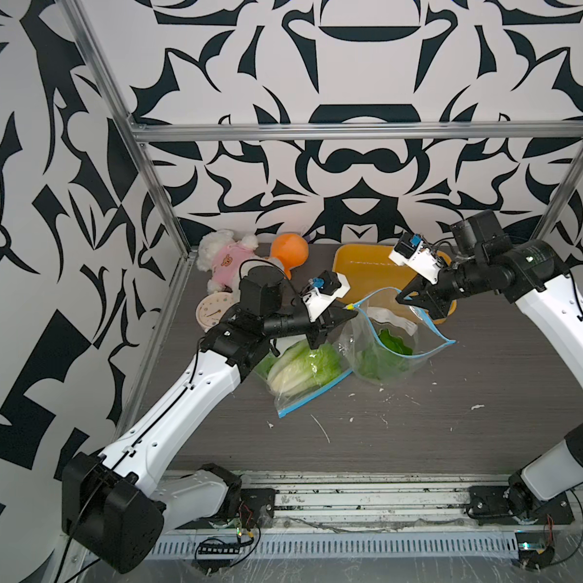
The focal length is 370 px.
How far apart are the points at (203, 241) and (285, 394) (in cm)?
56.4
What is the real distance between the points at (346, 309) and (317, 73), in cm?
57.5
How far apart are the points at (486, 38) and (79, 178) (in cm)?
92.7
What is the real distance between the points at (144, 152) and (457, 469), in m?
1.107
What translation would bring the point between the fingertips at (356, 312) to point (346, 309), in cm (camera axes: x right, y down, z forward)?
-2.0, -0.7, -2.7
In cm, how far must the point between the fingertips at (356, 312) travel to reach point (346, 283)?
10.7
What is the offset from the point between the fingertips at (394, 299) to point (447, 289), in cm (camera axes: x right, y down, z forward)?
7.4, -2.0, -9.7
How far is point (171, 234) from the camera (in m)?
1.180
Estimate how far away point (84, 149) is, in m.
0.799
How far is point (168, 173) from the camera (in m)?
1.052
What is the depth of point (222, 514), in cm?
65.2
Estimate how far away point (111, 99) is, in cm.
86.0
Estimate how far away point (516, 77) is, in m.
0.871
